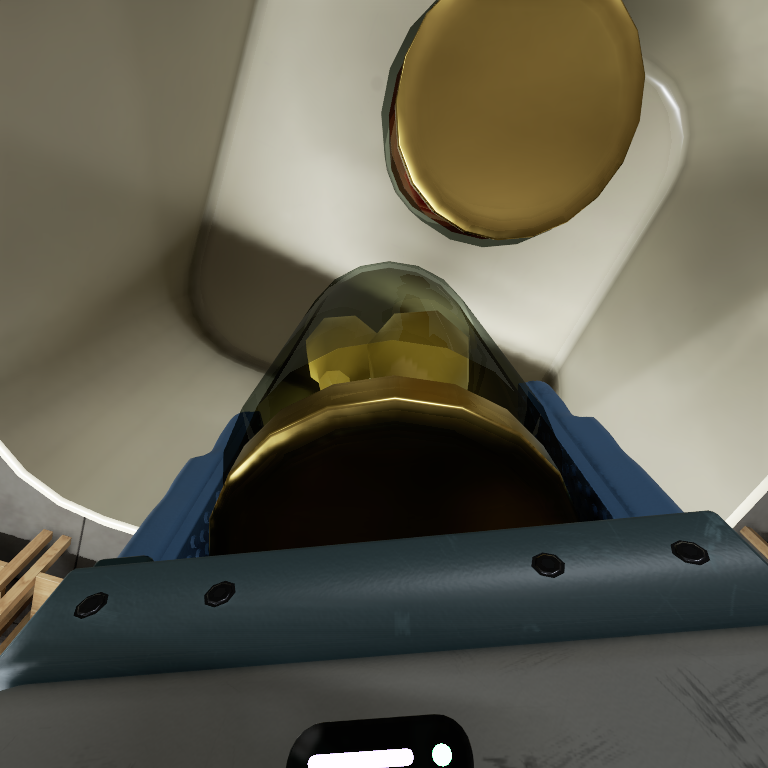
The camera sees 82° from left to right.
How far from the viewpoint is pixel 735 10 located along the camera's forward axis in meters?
0.199

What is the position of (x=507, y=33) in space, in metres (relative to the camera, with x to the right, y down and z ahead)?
(0.039, -0.112, 0.141)

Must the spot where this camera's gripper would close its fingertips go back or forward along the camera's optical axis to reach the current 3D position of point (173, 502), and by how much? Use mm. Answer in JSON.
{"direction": "back", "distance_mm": 49}

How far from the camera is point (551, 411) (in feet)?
0.442

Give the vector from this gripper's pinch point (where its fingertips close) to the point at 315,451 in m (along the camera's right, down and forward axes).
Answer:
(-0.016, 0.000, -0.076)

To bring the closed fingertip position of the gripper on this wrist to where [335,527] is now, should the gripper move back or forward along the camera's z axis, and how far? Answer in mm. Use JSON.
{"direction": "back", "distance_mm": 68}

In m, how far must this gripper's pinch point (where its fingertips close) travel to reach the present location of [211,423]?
0.149

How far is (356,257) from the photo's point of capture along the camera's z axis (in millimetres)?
323

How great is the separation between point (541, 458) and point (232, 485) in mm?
63

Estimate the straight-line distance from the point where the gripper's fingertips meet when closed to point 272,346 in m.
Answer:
0.214

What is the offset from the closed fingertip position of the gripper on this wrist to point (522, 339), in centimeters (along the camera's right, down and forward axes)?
(10.6, -4.8, 18.3)

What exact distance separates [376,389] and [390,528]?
3.1 centimetres

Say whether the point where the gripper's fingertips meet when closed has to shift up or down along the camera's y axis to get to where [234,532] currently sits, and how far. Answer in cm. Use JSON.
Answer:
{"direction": "down", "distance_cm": 1.8}

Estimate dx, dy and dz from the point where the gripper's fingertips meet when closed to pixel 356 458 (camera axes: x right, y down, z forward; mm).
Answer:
(-8, 1, -75)

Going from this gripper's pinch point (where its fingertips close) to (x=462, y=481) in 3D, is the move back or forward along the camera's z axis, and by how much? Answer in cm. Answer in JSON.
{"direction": "back", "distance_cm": 7.3}

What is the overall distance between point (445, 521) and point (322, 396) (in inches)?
1.47

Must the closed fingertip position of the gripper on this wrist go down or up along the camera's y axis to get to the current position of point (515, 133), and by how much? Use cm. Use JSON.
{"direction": "up", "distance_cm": 10.0}

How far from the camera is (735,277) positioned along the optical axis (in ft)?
0.727

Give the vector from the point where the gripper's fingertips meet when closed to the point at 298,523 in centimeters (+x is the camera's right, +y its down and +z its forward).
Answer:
(-2.1, 1.6, -6.9)

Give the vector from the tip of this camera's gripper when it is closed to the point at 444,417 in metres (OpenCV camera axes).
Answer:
(0.009, -0.007, -0.079)
